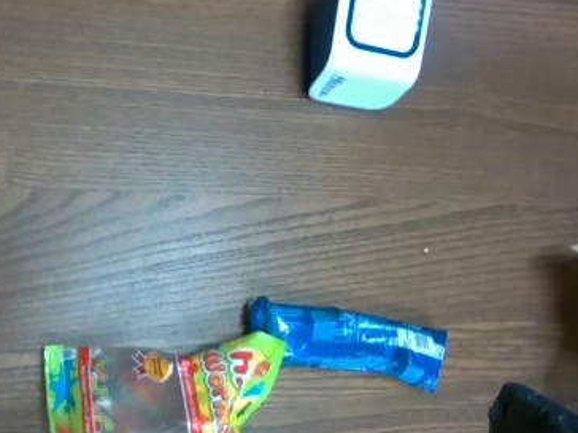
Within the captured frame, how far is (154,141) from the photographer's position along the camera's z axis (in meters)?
0.43

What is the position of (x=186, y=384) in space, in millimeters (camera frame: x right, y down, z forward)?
(-75, 122, 365)

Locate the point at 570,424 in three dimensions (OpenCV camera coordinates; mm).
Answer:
(40, 30, 80)

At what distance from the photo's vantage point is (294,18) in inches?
20.25

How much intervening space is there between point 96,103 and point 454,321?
15.24 inches

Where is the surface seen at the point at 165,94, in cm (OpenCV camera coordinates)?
(-10.8, -10.7, 44.2)

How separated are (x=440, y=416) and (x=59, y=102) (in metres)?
0.44

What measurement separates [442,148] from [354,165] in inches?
4.19

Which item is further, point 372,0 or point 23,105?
point 372,0

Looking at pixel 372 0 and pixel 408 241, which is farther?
pixel 408 241

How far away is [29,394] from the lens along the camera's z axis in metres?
0.35

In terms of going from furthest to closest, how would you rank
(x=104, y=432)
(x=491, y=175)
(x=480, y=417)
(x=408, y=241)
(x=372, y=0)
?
(x=491, y=175) → (x=408, y=241) → (x=372, y=0) → (x=104, y=432) → (x=480, y=417)

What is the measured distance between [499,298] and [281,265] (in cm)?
23.7

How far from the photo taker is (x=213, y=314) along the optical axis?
16.56 inches

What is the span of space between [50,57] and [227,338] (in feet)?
0.91

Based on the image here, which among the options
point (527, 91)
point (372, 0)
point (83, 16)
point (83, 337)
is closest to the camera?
point (83, 337)

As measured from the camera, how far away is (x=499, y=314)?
543mm

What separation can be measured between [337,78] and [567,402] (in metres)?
0.40

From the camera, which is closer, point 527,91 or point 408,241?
point 408,241

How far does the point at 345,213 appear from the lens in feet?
1.62

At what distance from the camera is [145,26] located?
44.7 cm

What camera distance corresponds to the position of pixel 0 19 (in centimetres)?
39.5

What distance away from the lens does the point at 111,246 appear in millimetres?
397
